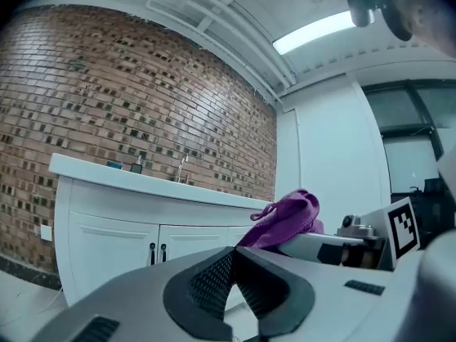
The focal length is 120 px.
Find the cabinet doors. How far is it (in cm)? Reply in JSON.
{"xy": [155, 248], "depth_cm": 34.3}
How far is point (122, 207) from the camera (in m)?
0.285
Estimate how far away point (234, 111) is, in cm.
123.0
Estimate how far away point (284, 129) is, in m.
1.775
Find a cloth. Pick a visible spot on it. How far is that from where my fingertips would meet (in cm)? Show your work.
Where the fingertips would meet: at (241, 245), depth ≈ 11.0 cm
Cloth: at (286, 219), depth ≈ 11.6 cm
Ahead = object depth − fingertip depth = 11.6 − 11.0 = 0.6 cm
Right of the fingertips ≈ 4.6 cm
Down from the fingertips ≈ -2.3 cm
Total distance = √(ahead² + right² + down²) = √(0.6² + 4.6² + (-2.3)²) = 5.2 cm
